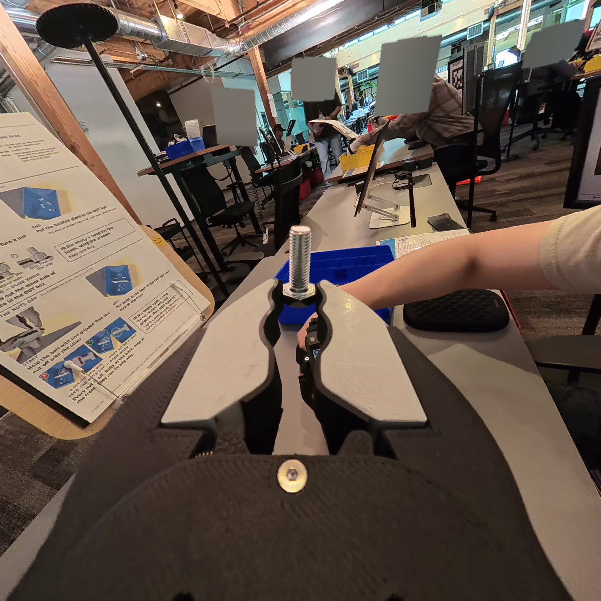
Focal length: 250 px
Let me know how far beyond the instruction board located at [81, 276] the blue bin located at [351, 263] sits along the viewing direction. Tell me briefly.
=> Estimated 306 millimetres.
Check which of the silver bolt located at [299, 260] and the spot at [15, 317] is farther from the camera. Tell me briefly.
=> The spot at [15, 317] is the farther one.
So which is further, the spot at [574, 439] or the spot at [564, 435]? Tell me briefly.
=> It would be the spot at [574, 439].
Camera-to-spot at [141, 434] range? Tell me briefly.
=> It's about 61 millimetres away.
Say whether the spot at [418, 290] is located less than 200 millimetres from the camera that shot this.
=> No
